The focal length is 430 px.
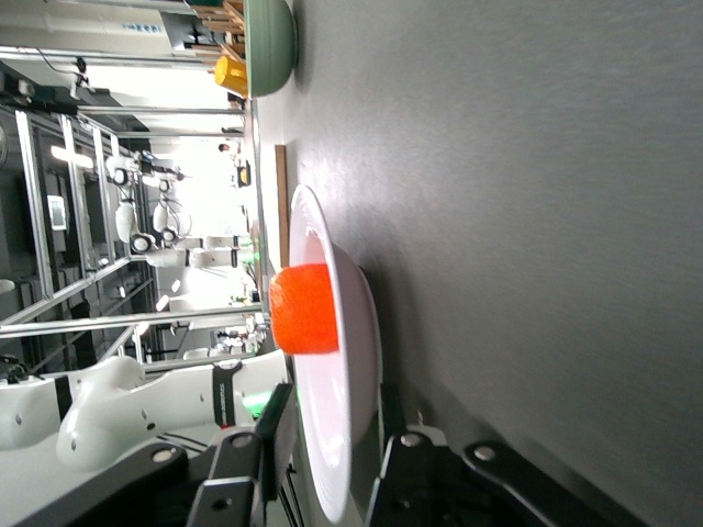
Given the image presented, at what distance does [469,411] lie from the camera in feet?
0.511

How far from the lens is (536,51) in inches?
4.34

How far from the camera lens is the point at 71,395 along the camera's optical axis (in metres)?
0.765

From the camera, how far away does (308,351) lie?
279 mm

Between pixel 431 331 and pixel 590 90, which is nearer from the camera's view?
pixel 590 90

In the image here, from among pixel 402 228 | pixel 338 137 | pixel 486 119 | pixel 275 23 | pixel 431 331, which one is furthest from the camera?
pixel 275 23

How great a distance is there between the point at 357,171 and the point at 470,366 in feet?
0.538

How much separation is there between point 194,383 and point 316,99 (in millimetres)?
600

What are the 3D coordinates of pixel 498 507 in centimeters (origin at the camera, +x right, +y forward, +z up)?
(3.4, 9.9, -5.7)

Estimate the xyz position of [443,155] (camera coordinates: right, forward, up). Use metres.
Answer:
(0.034, 0.164, 0.042)

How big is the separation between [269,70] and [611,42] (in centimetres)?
46.4

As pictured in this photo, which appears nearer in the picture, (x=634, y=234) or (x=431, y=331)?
(x=634, y=234)

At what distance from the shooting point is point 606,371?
3.73 inches

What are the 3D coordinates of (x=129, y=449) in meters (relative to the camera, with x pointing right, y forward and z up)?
(-0.400, 0.747, -0.328)

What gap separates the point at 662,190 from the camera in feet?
0.262

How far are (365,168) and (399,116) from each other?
0.061 metres

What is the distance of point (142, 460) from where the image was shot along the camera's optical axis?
110mm

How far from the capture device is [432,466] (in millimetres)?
109

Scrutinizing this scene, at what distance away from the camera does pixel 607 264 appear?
0.093 m

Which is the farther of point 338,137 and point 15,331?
point 15,331

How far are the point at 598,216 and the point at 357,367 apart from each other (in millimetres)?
139

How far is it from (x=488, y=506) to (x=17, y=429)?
0.878 meters

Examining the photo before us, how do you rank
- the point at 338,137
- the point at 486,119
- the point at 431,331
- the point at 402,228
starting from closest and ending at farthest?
the point at 486,119, the point at 431,331, the point at 402,228, the point at 338,137
